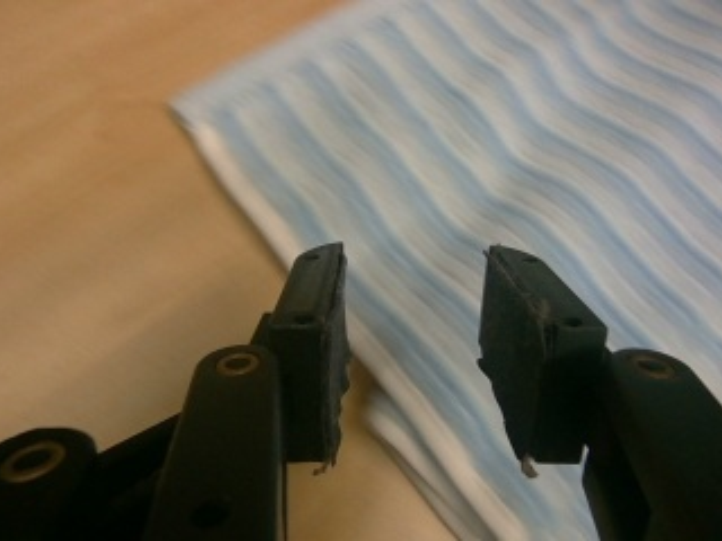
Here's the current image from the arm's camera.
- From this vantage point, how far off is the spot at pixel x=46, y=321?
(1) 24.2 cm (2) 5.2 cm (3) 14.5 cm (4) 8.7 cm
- 3
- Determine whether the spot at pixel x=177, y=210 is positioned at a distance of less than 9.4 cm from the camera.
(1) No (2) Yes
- 1
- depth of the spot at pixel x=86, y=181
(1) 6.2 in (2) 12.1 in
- 1
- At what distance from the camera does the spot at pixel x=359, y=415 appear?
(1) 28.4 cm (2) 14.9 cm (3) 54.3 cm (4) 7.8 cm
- 2
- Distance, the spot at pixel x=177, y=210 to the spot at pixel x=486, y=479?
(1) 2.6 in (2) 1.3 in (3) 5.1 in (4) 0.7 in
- 3
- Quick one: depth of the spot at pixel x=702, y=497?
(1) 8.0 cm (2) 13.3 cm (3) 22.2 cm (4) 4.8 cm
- 4
